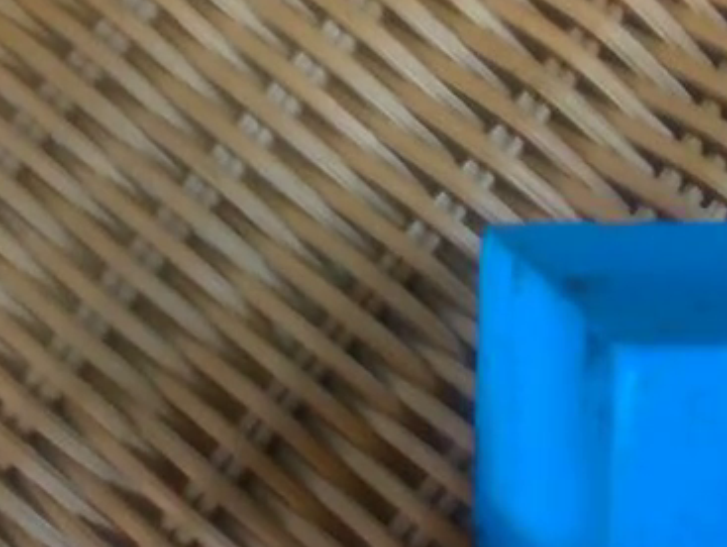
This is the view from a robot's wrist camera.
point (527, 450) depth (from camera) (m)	0.105
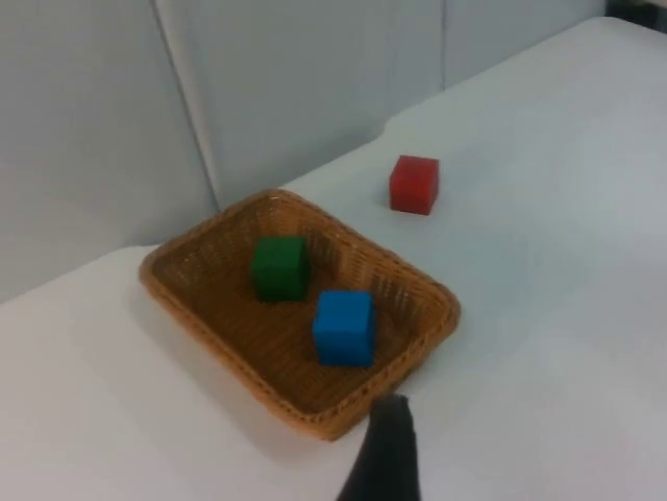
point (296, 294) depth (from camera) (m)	0.660
